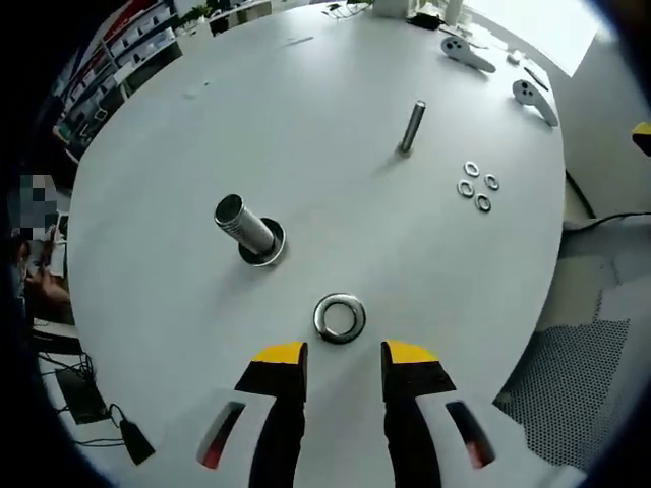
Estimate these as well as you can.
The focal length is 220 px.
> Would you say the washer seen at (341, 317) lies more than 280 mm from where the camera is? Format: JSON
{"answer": false}
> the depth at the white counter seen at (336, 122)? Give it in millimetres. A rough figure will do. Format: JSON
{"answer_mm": 193}
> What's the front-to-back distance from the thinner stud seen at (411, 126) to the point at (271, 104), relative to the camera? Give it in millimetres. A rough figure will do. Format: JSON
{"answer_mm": 60}
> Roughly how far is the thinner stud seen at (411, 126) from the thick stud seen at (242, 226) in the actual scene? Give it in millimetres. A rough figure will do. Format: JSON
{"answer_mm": 144}
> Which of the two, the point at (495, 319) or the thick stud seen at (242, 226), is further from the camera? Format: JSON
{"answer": "point at (495, 319)"}
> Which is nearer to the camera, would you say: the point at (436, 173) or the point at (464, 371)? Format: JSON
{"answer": "point at (464, 371)"}
